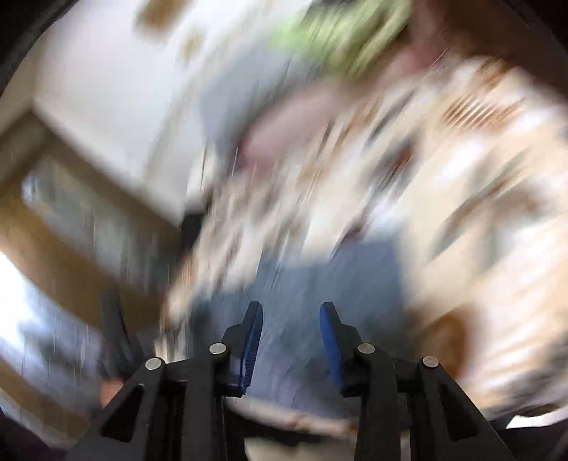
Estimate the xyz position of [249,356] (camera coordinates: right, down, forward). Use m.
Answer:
(-0.016, 0.042, 0.079)

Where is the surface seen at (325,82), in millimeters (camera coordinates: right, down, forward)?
(110, -495, 496)

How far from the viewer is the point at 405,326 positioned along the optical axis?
0.175 meters

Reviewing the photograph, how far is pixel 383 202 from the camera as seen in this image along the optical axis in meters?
0.291

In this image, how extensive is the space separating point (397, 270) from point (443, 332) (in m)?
0.089

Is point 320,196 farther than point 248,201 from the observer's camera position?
No

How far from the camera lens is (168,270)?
132.9 centimetres

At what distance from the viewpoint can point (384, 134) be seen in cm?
37.1

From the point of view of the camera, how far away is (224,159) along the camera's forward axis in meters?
0.803

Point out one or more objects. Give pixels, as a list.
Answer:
- white wall (117, 89)
- pants (312, 270)

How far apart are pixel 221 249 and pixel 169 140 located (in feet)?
2.768

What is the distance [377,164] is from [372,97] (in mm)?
341

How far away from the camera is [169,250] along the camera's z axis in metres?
1.379

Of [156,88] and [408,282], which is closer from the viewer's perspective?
[408,282]

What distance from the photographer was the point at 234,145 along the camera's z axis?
75.1 cm

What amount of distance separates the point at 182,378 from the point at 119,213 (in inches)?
62.63

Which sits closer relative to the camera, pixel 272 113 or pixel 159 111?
pixel 272 113

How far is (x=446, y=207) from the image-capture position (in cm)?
19.8
